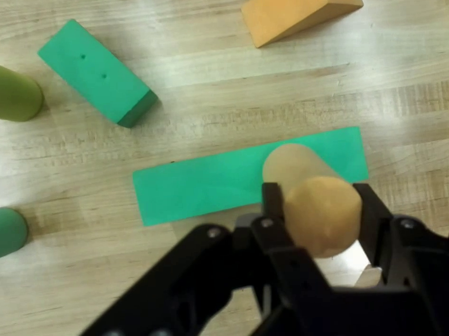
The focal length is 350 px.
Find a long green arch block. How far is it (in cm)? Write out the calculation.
Pixel: (194, 187)
Endpoints: (245, 148), (256, 203)
Apparent size = √((256 − 245)² + (203 − 148)²) = 56 px
Actual size ≈ 3.6 cm
Depth = focal length × actual size / apparent size = 350 × 3.6 / 56 = 22.5 cm
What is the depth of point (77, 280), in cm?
29.2
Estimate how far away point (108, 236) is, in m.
0.29
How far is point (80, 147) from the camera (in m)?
0.29
